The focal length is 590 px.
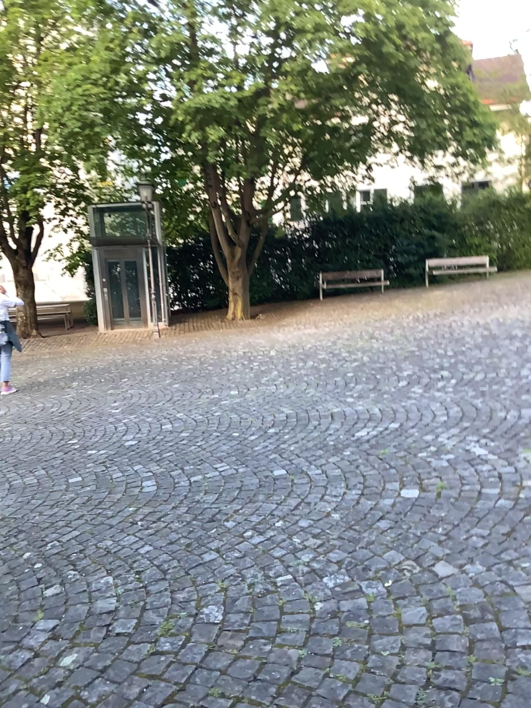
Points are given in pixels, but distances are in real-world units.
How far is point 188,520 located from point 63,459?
170 cm

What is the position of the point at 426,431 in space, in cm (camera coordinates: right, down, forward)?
(112, 59, 409)

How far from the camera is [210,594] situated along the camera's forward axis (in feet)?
7.97

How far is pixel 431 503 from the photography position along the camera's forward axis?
2990 millimetres

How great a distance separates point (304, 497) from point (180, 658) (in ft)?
4.36

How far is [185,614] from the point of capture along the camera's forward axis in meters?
2.32

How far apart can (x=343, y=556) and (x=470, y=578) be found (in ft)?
1.79

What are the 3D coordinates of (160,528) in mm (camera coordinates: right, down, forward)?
(-546, 957, 3090)

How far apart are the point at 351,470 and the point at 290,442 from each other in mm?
725

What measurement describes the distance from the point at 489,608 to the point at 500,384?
10.2ft

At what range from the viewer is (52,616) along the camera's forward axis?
7.93 ft

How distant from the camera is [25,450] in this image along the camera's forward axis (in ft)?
15.6

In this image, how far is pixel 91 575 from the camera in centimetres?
269

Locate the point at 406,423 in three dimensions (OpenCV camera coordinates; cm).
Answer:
(105, 57, 432)

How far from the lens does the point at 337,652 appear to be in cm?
200

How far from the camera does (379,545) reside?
8.71 ft

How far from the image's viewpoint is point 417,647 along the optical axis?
1.98 meters
